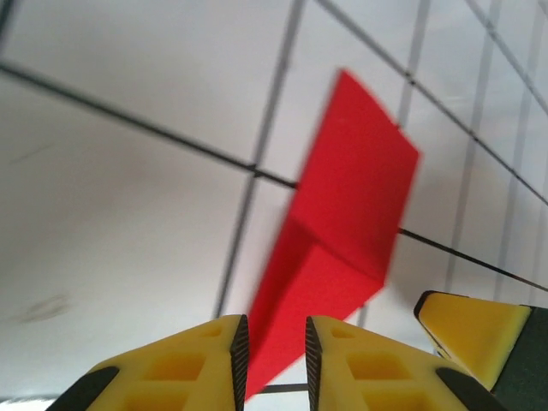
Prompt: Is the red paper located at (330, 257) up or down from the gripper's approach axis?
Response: down

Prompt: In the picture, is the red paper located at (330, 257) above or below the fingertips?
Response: above

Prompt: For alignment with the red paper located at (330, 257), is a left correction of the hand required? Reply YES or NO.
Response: NO

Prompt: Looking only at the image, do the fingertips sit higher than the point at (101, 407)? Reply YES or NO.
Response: YES

